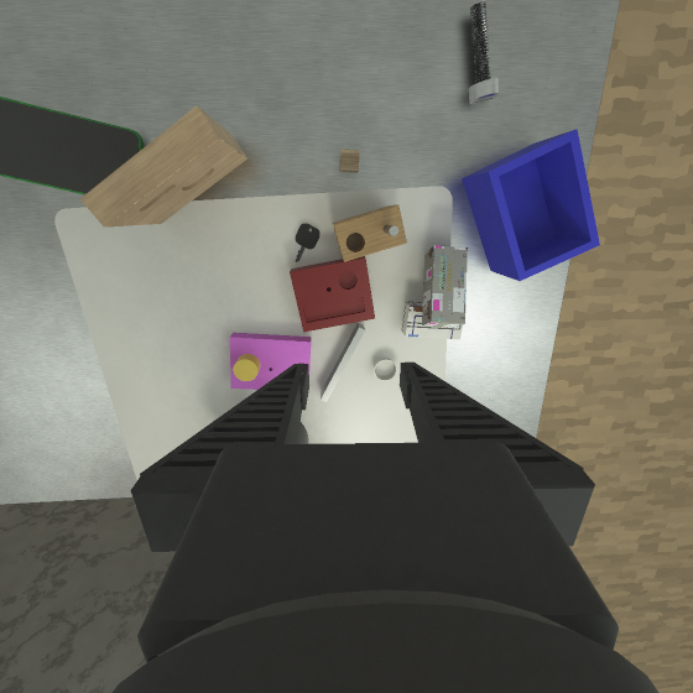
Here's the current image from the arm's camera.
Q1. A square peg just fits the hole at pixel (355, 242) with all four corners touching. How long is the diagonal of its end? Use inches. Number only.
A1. 0.8

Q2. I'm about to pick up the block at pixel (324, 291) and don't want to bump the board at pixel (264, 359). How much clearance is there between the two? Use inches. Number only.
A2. 0.6

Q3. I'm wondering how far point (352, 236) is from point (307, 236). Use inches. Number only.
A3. 2.6

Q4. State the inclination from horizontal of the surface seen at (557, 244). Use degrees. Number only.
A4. 90

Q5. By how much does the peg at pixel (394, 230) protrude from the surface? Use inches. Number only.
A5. 1.6

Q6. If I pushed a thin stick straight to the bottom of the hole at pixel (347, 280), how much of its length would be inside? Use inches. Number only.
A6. 0.3

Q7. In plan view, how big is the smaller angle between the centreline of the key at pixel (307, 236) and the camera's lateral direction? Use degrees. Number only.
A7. 63

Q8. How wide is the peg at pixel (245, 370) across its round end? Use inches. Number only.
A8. 1.2

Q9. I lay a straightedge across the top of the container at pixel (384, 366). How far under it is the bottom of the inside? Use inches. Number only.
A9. 0.5

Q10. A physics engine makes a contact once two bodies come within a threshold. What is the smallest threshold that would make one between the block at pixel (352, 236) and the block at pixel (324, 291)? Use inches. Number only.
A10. 0.2

